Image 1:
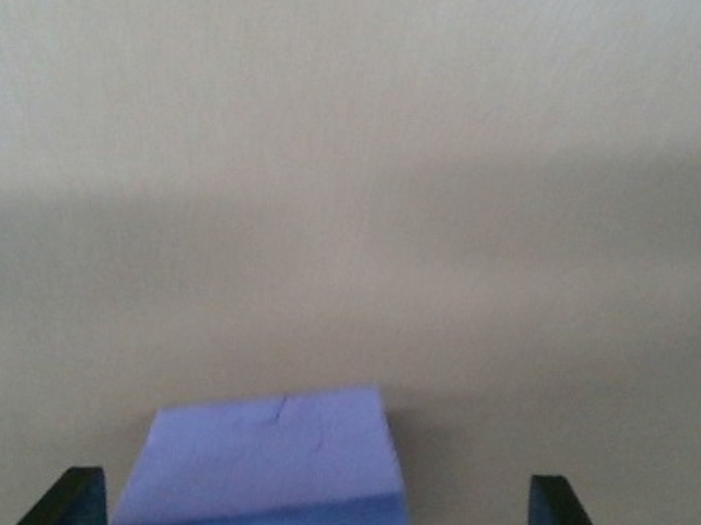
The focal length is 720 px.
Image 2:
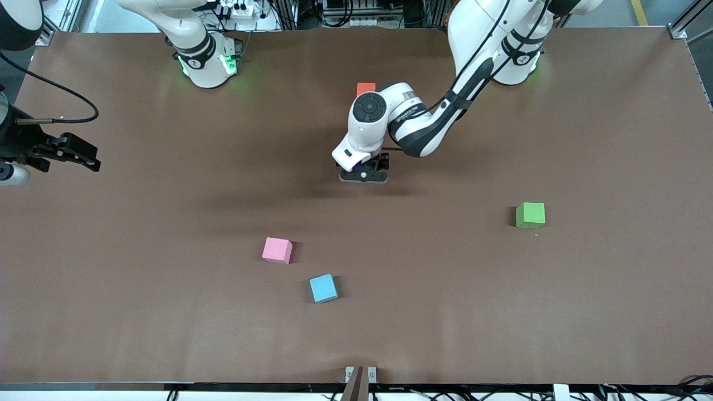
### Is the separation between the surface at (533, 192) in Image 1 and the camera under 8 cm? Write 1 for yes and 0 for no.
0

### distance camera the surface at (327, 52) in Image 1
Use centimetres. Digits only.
18.8

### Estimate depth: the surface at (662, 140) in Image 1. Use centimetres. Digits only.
19.7

